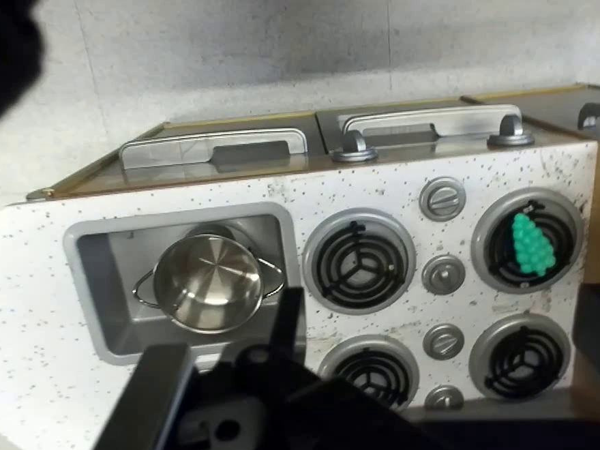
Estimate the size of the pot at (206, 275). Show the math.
Physical span ≈ 12.8 cm
Edge pixels: (161, 255), (254, 313)
Span in the image = √((254 − 161)² + (313 − 255)²) = 110 px
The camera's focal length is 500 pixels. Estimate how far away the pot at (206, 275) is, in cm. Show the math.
Distance from the camera = focal length × physical span / span in the image = 500 × 12.8 / 110 = 58.2 cm
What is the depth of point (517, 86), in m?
1.104
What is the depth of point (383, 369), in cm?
64.4
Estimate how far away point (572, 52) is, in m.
1.087
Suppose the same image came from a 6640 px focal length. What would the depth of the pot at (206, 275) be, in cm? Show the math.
Distance from the camera = focal length × physical span / span in the image = 6640 × 12.8 / 110 = 772.7 cm
